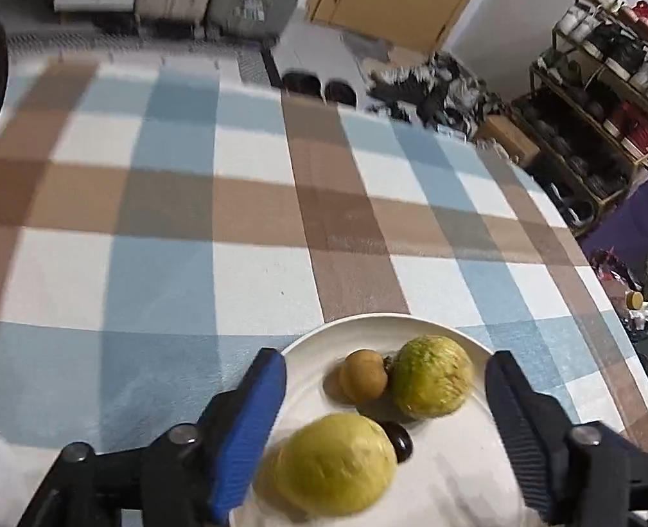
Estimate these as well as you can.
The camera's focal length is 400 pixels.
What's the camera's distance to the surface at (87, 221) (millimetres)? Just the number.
219

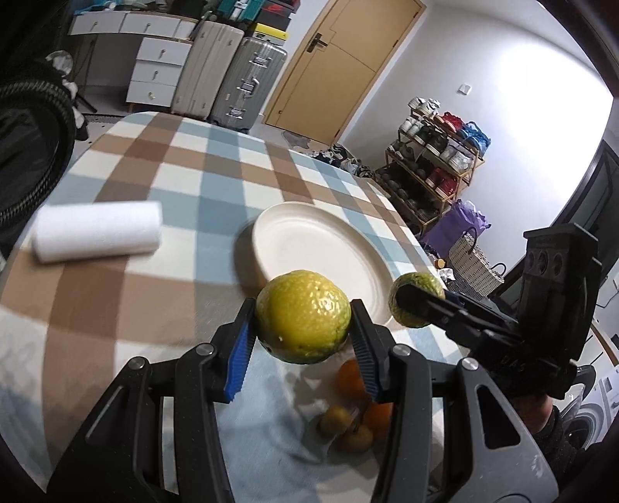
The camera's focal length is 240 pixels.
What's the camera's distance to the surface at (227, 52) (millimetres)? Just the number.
1108

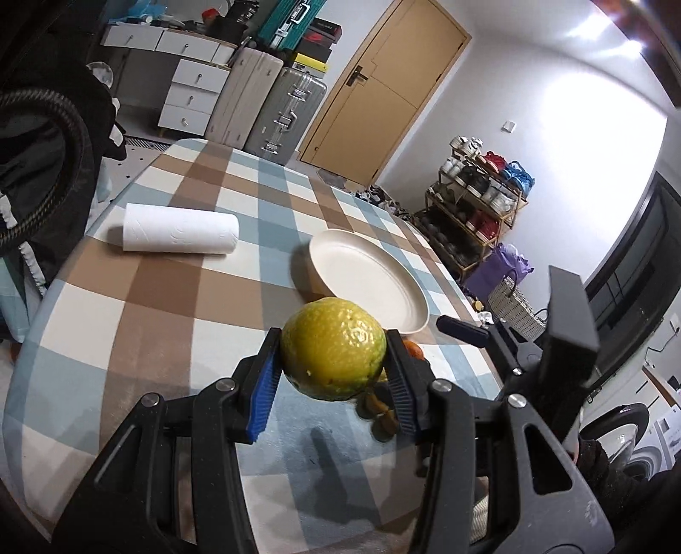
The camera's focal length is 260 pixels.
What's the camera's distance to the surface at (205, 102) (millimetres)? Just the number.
1268

